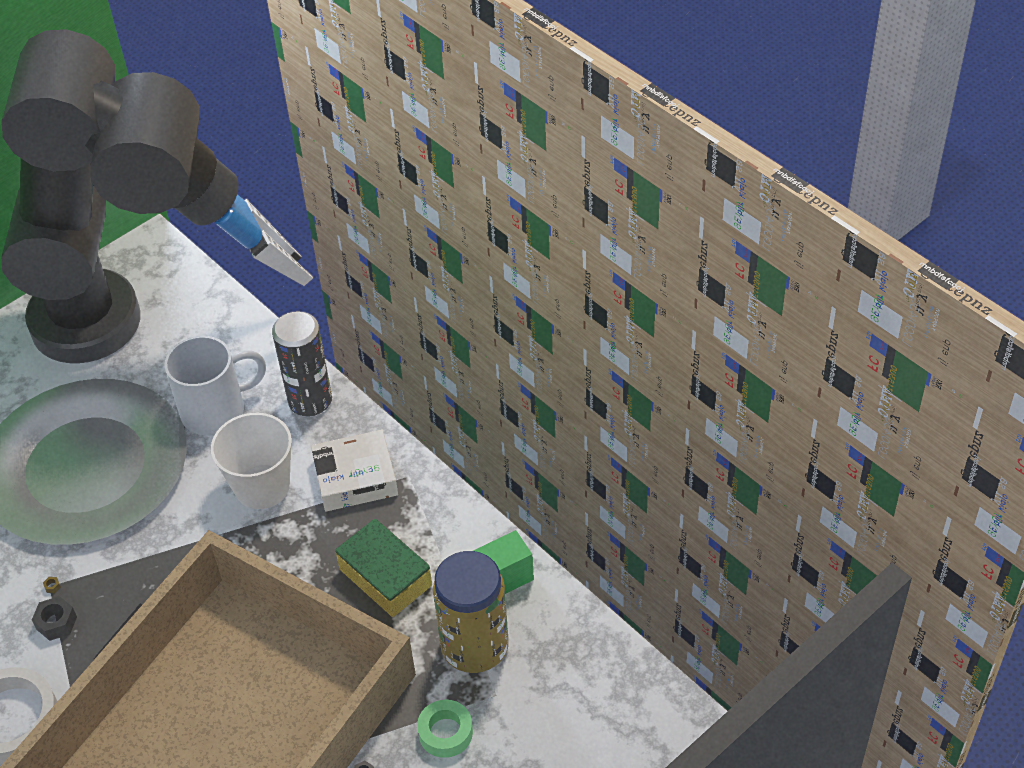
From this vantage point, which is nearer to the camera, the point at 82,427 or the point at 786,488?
the point at 786,488

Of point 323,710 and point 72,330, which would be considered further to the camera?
point 72,330

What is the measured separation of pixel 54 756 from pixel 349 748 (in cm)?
29.5

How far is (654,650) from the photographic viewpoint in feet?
5.661

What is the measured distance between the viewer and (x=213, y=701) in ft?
5.590

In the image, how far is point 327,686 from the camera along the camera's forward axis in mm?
1710

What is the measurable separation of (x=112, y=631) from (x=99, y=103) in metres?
0.563

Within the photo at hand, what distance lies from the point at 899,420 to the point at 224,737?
747 millimetres

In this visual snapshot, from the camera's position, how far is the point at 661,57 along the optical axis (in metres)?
3.797

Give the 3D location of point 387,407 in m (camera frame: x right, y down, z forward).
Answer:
(-0.197, 0.037, 2.610)

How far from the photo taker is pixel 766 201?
154.9 cm

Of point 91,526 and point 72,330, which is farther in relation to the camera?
point 72,330

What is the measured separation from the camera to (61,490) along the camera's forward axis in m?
1.886

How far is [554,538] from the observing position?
238.9 cm

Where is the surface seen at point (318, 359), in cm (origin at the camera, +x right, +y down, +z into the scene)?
(-22.1, -2.8, 188.1)

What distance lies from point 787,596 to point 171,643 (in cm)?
71.7

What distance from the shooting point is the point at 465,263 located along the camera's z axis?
83.07 inches

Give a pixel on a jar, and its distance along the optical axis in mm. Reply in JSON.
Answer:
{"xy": [471, 611], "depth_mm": 1624}
